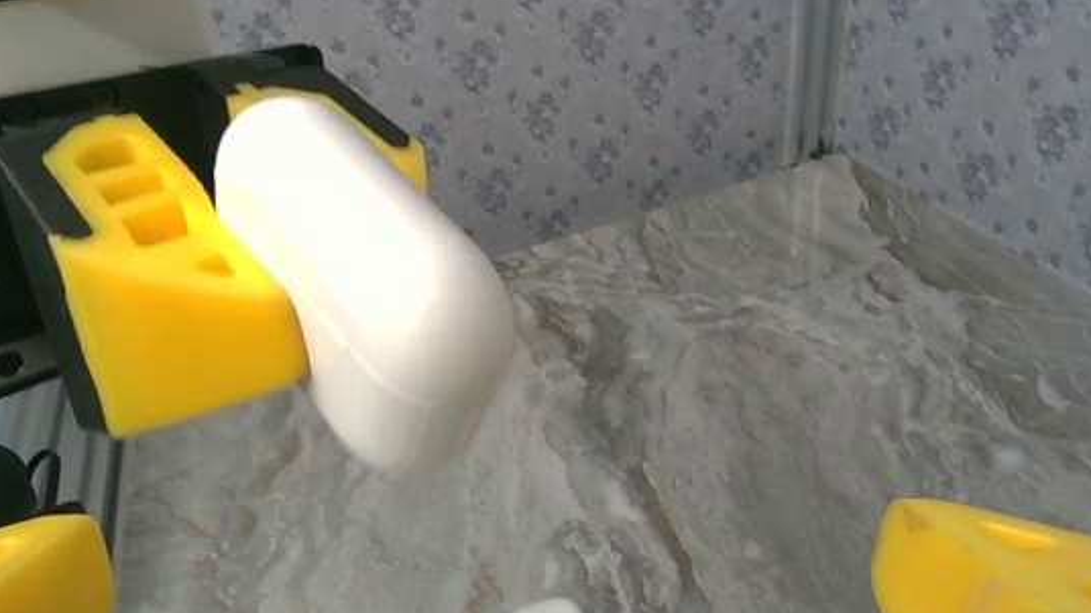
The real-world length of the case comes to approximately 2 in.
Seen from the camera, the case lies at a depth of 4 in.
